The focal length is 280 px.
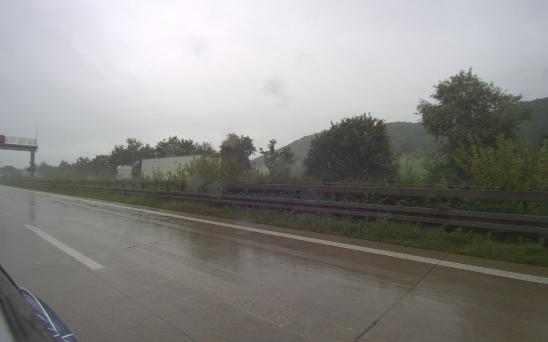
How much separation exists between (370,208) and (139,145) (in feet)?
254

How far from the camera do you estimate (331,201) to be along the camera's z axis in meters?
7.77

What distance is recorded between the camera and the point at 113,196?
1760cm

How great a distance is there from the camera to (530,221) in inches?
196

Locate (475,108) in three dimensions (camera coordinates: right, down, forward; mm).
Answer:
(19531, -5696, 26981)

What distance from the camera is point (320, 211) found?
7.71m

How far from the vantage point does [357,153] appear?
3102 centimetres

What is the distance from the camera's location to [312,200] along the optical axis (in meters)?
8.40

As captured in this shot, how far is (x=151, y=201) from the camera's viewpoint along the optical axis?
536 inches

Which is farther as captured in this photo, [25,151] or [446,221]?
[25,151]

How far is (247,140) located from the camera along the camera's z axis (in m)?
46.7

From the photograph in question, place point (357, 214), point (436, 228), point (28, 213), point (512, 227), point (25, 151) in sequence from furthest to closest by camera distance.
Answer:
1. point (25, 151)
2. point (28, 213)
3. point (357, 214)
4. point (436, 228)
5. point (512, 227)

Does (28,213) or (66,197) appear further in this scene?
(66,197)

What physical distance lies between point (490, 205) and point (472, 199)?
32 cm

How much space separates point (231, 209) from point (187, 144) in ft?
159

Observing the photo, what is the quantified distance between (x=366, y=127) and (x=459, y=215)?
26263 millimetres

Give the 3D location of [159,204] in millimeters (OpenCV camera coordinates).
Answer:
(-5230, 1586, 13538)

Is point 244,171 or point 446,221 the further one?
point 244,171

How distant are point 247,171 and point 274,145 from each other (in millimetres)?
31147

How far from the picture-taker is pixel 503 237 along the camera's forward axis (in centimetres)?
531

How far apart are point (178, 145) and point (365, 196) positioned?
54016mm

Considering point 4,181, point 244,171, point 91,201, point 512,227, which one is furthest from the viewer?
point 4,181

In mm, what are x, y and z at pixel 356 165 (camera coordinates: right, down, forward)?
(9855, -480, 32210)
